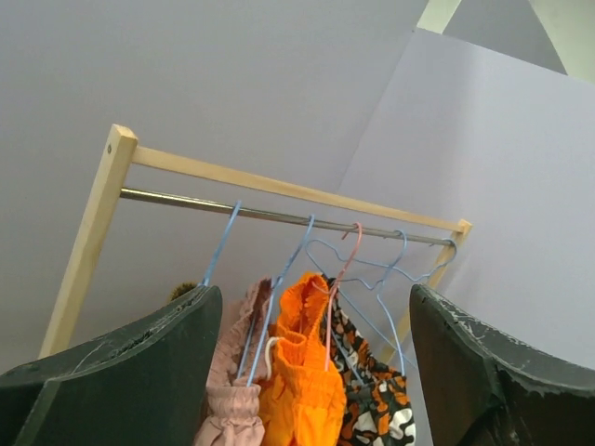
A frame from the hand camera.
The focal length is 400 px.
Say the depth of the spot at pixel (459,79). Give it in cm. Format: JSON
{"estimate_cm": 80}

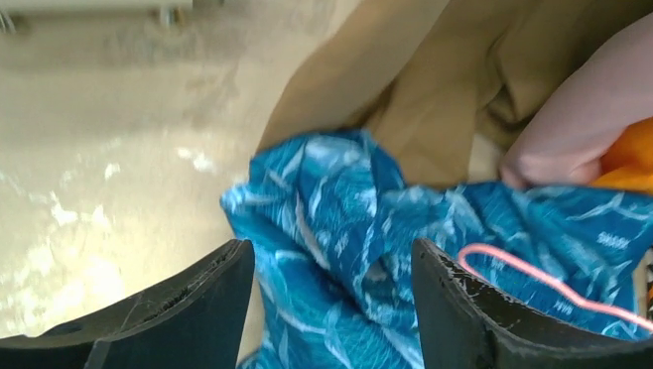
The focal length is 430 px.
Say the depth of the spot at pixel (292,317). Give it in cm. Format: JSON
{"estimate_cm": 31}

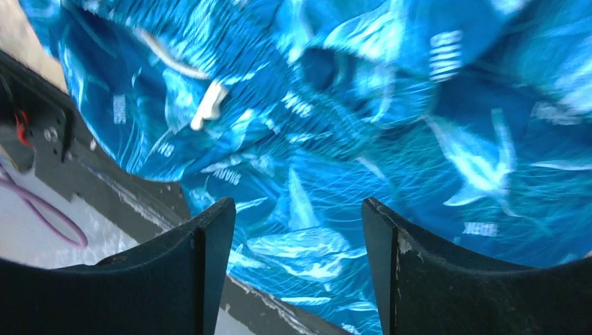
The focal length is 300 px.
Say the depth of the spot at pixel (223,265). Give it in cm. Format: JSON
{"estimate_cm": 13}

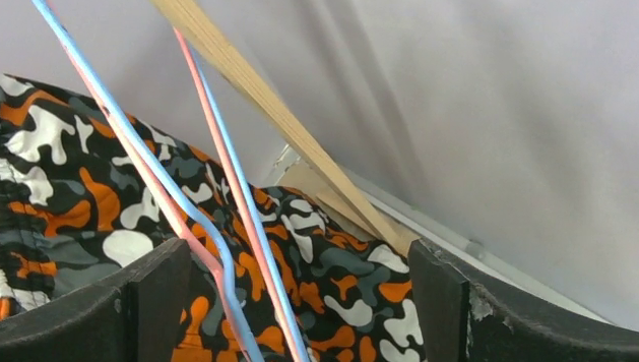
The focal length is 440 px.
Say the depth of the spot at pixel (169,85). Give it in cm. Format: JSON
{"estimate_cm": 53}

